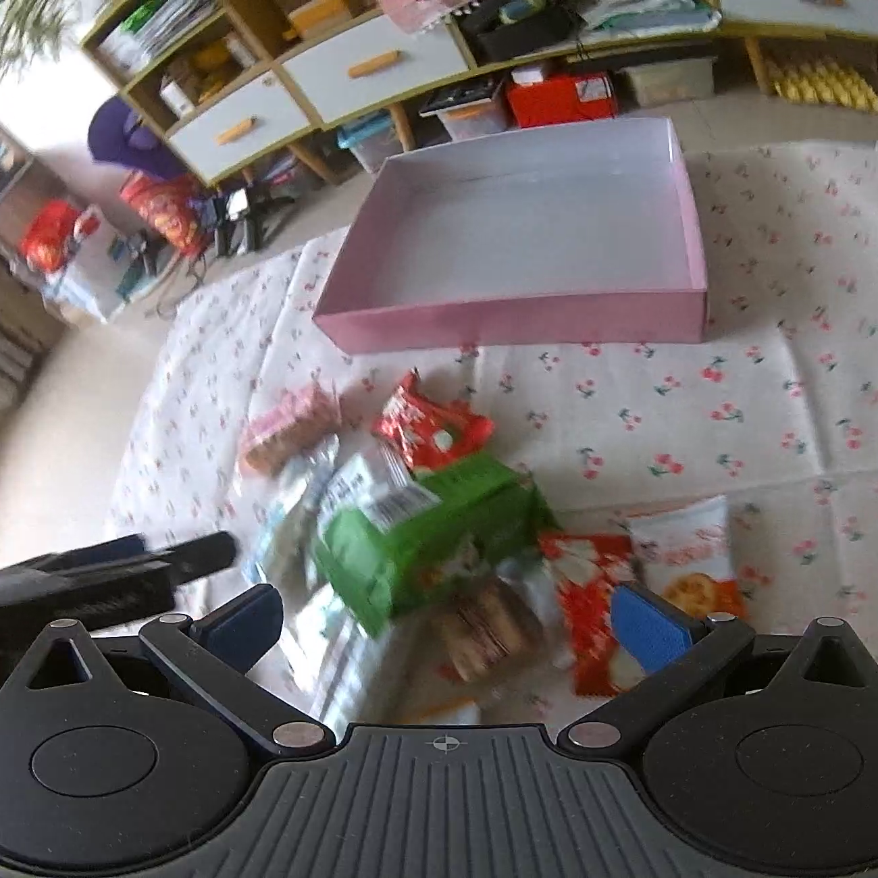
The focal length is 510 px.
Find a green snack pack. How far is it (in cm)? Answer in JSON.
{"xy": [396, 553], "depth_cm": 19.5}
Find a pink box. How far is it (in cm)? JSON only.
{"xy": [556, 233], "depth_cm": 34.6}
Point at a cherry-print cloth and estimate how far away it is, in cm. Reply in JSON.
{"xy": [831, 406], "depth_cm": 22.0}
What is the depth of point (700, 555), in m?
0.213
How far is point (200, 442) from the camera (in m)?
0.413
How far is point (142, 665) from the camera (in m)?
0.074
